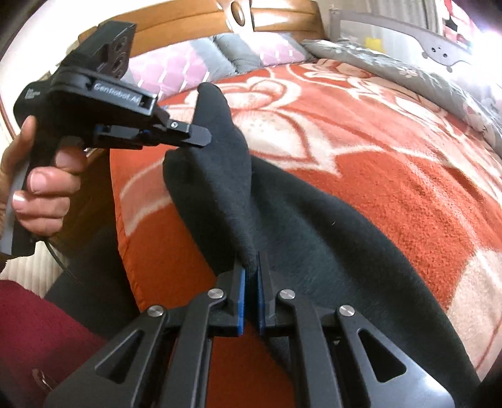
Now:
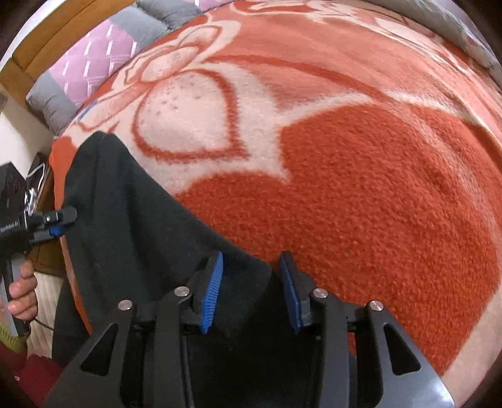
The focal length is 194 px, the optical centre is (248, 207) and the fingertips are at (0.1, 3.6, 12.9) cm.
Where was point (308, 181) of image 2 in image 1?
[350, 178]
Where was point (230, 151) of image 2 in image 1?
[307, 159]
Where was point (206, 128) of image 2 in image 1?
[288, 146]
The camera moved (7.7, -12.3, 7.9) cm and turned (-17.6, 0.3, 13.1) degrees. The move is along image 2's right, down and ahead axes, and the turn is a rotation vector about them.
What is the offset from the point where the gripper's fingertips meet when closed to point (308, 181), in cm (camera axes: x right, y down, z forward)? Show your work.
In image 1: (350, 178)
Lens distortion: too large to triangulate
Depth ≈ 13.6 cm
Right of the camera ≈ 4.4 cm
Down from the camera ≈ -1.9 cm
From the fingertips = (right, down, depth) - fingertips = (4.4, -1.9, 13.6) - (0.1, 3.6, 12.9) = (4.3, -5.5, 0.7) cm
Between the fingers? no
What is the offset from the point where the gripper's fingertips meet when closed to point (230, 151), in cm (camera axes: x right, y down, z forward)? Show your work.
In image 1: (307, 159)
Lens distortion: small
Without the rotation = (307, 159) rotated by (17.6, -0.3, -13.1) degrees = (293, 74)
Parallax in y = 74 - 151 = -77 px
Pixels from centre = 74 - 207 = -133 px
Depth = (focal length * move down - pixels from centre * move ahead) / parallax = (194 * (-12.3) - (-133) * 7.9) / (-77) = (-2386.2 - (-1050.7)) / (-77) = -1335.5 / (-77) = 17.3 cm
Right of the camera ≈ -1.7 cm
Down from the camera ≈ -5.2 cm
From the fingertips = (right, down, depth) - fingertips = (-1.7, -5.2, 17.3) - (0.1, 3.6, 12.9) = (-1.8, -8.8, 4.4) cm
Between the fingers? no
